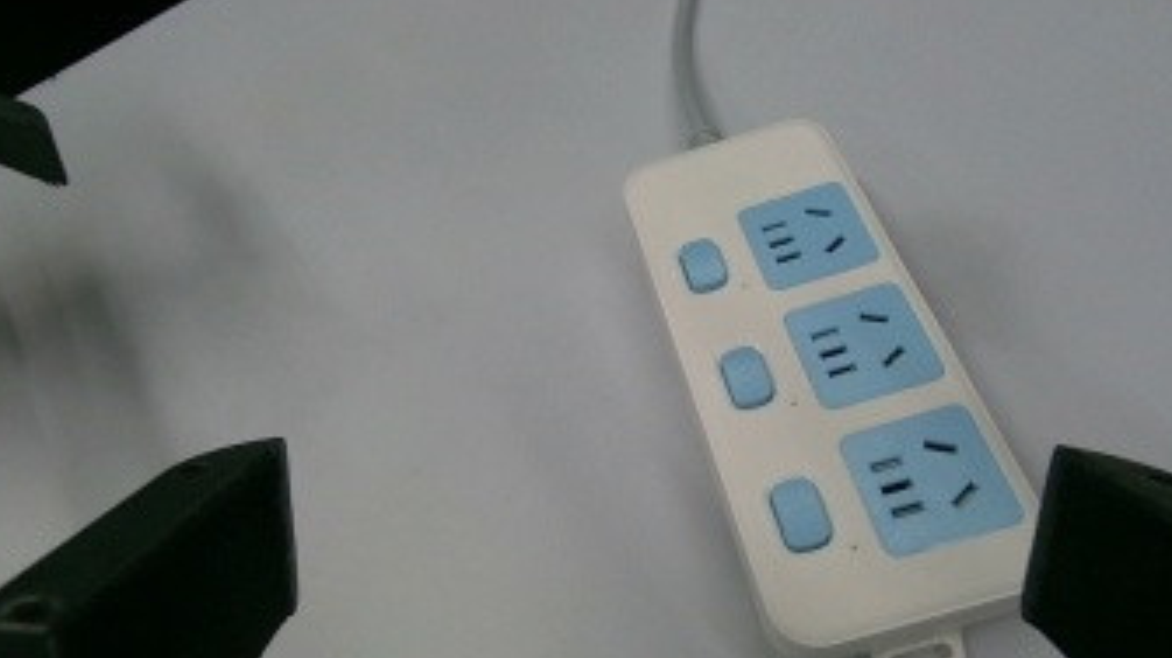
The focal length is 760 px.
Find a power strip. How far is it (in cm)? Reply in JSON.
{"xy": [876, 491], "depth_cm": 19.0}
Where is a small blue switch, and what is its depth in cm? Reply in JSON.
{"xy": [806, 523], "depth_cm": 18.9}
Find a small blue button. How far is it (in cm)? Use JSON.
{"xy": [743, 362], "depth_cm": 21.4}
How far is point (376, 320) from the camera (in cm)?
29.1
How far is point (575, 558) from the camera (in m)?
0.230
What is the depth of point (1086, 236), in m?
0.243
